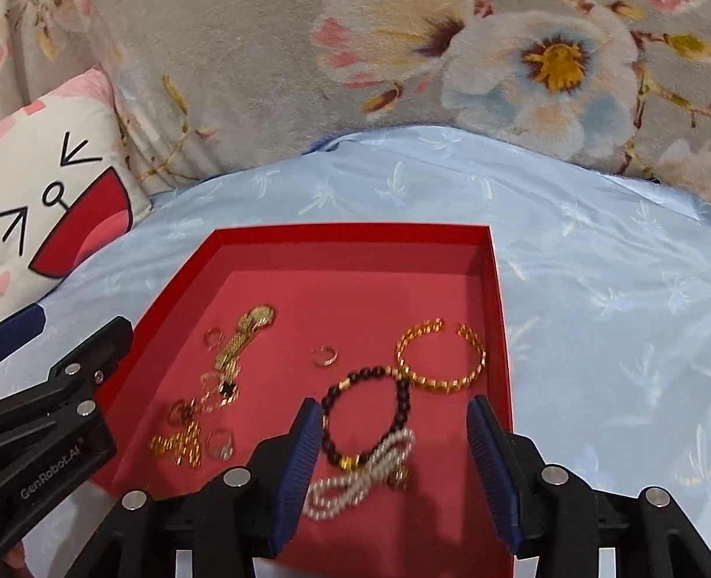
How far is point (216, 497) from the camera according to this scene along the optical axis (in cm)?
6.6

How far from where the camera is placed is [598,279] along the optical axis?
0.833 feet

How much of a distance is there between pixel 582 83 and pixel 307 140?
1.114 ft

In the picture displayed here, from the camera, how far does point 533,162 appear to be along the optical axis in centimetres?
33.0

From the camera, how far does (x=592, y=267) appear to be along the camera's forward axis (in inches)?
10.31

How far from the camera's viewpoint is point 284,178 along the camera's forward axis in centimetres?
42.8

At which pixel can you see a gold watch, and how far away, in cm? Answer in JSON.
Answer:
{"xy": [245, 332], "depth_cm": 26.6}

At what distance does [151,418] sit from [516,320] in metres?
0.276

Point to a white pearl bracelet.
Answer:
(358,480)

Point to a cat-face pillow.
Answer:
[41, 205]

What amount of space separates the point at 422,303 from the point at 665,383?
197mm

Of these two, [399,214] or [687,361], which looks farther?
[399,214]

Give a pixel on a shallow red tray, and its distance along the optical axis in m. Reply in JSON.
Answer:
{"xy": [346, 233], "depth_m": 0.291}

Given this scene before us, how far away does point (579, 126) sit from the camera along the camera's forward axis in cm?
31.7

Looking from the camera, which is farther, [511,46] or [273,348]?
[511,46]

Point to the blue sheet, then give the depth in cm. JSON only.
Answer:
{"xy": [656, 305], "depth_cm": 22.4}

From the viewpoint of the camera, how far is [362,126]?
413 mm

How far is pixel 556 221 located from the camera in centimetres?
29.0

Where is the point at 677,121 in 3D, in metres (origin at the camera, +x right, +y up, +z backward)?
(0.347, 0.200, -0.249)

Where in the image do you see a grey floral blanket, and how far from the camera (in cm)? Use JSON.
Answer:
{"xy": [252, 41], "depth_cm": 34.3}

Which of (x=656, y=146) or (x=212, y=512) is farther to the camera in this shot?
(x=656, y=146)

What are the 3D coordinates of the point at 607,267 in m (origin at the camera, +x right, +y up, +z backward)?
(0.216, 0.023, -0.257)

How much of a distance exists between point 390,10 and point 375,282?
27.7 centimetres
